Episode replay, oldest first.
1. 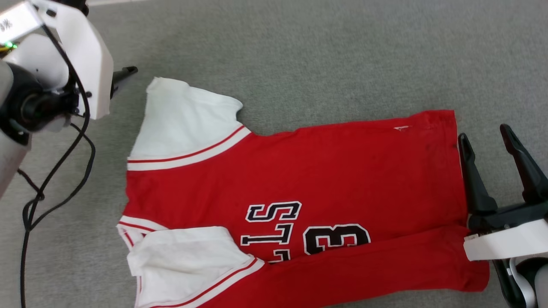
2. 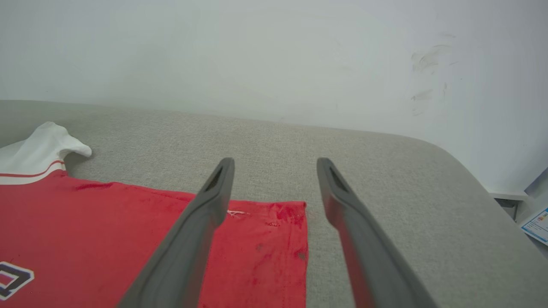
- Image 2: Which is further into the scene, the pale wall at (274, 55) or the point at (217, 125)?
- The pale wall at (274, 55) lies farther out.
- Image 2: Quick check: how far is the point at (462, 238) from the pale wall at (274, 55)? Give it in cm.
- approx 49.0 cm
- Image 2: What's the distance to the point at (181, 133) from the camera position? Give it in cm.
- 34.5 cm, roughly.
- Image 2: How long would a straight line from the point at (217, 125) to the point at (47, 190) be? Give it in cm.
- I get 23.6 cm.
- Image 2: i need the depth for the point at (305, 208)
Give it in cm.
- Its depth is about 23.3 cm.
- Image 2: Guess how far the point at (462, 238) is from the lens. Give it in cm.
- Maybe 21.8 cm.
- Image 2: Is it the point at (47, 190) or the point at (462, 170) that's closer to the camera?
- The point at (47, 190) is nearer.
